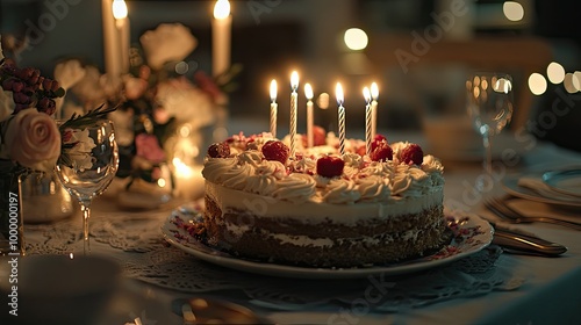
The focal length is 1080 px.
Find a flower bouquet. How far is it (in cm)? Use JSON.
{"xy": [152, 112], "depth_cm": 122.7}
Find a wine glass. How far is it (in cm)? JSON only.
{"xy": [87, 166], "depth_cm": 95.0}
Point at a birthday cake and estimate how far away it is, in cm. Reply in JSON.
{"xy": [323, 201], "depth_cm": 94.0}
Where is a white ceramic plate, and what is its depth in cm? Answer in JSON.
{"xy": [450, 253], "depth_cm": 97.3}
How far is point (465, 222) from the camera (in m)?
1.083
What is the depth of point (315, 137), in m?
1.184
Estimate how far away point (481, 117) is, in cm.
125.5
